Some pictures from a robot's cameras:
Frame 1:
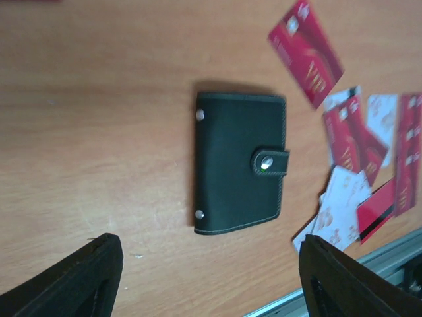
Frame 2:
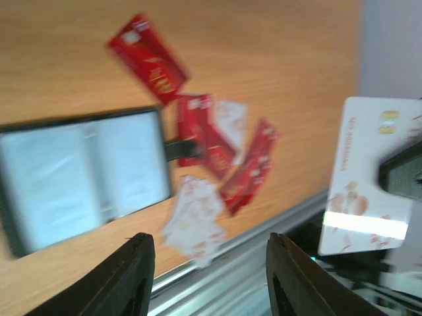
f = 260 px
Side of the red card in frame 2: left.
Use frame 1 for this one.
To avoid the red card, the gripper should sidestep left.
